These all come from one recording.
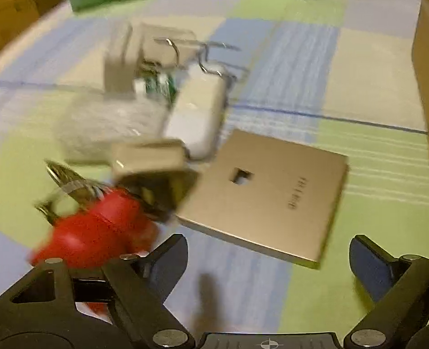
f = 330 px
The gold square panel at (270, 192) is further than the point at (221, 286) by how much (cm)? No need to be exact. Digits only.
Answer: 3
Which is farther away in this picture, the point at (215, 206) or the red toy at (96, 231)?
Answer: point at (215, 206)
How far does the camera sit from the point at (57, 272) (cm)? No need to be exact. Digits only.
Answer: 8
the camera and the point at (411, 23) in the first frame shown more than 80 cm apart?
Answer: nope
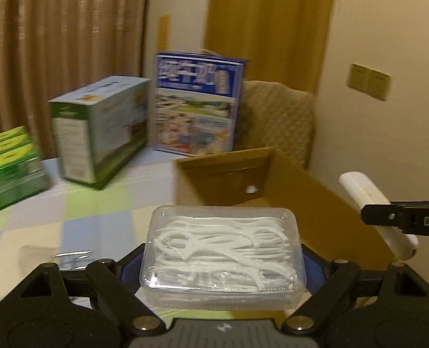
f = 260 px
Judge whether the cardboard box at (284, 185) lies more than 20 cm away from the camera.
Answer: yep
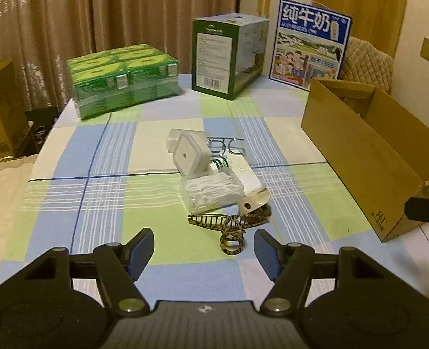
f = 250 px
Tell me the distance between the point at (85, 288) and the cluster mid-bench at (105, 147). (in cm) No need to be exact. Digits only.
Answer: 29
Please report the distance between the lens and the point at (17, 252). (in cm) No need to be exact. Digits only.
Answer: 26
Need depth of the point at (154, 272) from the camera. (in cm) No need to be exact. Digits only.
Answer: 28
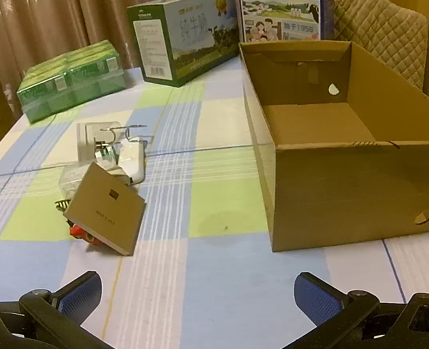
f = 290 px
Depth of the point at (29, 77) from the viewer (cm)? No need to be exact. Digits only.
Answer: 65
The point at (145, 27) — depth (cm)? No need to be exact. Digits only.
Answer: 61
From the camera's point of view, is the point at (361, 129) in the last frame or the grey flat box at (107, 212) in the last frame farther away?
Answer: point at (361, 129) in the last frame
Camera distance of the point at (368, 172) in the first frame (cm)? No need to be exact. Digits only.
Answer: 22
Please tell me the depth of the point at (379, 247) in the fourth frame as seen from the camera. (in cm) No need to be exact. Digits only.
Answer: 29
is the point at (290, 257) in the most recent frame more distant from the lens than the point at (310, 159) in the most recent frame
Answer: yep
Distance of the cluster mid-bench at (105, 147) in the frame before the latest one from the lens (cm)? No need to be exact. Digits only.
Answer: 46
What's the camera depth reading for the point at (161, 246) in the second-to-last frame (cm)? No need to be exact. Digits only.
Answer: 31
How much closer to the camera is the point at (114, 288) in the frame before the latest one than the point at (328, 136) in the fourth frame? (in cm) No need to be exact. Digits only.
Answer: 40
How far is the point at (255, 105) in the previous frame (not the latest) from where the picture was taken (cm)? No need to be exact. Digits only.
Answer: 62
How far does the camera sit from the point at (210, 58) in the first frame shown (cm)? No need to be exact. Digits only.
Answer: 34
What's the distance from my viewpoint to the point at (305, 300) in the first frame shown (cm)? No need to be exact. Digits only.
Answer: 17
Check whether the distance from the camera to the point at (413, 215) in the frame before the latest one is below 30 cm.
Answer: yep
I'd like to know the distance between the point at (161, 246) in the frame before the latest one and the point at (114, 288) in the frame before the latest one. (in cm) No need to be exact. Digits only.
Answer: 26
